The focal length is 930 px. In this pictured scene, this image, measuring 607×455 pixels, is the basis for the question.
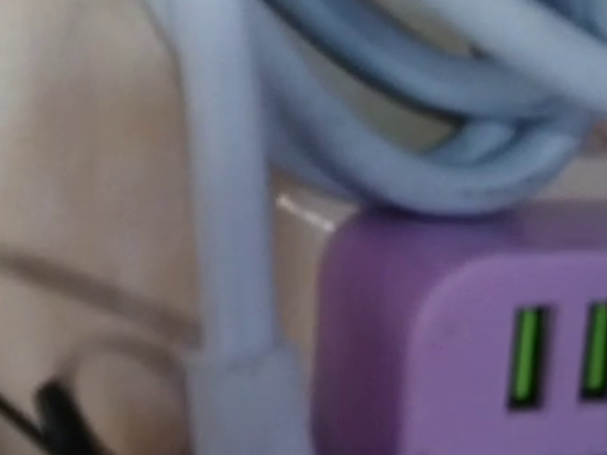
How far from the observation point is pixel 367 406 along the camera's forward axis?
109mm

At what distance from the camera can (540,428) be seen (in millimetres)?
106

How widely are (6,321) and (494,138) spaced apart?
2.66 inches

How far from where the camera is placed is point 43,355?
0.388ft

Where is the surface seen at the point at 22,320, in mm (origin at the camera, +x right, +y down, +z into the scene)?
(-36, 12, 117)

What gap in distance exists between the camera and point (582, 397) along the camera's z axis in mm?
109

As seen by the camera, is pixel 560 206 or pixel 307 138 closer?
pixel 307 138

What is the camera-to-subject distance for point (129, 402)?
12.3 cm

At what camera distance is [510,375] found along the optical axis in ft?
0.347

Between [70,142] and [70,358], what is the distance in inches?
1.12

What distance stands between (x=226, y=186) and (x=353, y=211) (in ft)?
0.137

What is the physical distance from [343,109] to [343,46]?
11mm

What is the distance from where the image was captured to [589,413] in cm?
10.7

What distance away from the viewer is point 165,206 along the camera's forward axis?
11.9 centimetres

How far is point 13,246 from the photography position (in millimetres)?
115

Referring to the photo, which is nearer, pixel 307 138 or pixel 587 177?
pixel 307 138

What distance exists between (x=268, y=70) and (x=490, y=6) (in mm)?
26

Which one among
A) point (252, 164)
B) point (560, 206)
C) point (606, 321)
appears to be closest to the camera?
point (252, 164)

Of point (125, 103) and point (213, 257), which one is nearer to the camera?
point (213, 257)

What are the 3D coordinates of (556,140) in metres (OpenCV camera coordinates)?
(0.032, -0.011, 0.117)

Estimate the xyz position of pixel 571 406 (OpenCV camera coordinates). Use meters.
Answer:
(0.031, 0.021, 0.106)

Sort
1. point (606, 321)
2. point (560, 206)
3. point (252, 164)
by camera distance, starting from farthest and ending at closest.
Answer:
point (560, 206)
point (606, 321)
point (252, 164)

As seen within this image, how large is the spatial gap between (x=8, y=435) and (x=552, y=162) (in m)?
0.079
